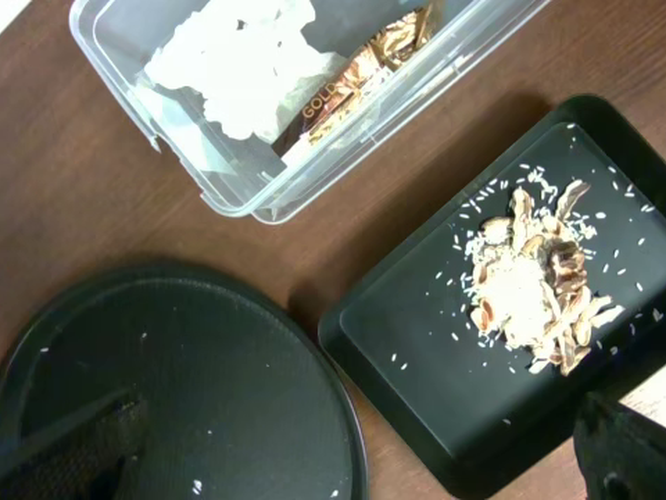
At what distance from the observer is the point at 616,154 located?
32.5cm

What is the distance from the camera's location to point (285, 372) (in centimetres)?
39.3

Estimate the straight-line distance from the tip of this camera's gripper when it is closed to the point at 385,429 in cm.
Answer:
31.3

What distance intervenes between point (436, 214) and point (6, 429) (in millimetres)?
450

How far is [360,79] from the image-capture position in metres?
0.34

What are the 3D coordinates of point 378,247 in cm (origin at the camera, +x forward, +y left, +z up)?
(37.6, -3.8, 0.2)

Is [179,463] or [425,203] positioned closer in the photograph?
[425,203]

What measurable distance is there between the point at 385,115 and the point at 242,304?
201 millimetres

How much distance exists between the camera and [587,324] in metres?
0.34

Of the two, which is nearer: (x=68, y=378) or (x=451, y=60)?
(x=451, y=60)

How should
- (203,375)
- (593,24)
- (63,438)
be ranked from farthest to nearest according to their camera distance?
(203,375), (593,24), (63,438)

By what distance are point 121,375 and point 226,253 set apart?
0.15 metres

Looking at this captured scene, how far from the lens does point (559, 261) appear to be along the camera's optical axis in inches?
12.92

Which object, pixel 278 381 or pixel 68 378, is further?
pixel 68 378

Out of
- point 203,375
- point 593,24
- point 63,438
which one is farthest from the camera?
point 203,375

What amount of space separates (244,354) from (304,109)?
0.703 ft

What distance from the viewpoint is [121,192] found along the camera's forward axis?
0.42 metres

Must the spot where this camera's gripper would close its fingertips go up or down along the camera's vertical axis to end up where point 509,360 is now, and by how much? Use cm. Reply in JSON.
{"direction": "down", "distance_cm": 5.4}

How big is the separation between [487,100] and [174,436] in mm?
401

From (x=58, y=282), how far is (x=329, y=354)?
0.28 m

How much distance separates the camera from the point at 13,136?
1.464ft

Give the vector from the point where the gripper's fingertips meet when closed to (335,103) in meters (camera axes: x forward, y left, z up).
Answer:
(0.241, 0.003, 0.144)

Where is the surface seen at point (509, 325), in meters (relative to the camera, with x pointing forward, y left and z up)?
(0.349, -0.141, -0.060)

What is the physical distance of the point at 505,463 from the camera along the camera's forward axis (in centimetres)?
33.9

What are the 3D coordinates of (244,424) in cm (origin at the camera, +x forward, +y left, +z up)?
(40.3, 7.7, -15.4)

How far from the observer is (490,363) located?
35.8 centimetres

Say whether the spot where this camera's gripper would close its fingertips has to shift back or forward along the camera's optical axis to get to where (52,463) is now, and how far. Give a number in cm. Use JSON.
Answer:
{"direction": "back", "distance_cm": 2.5}
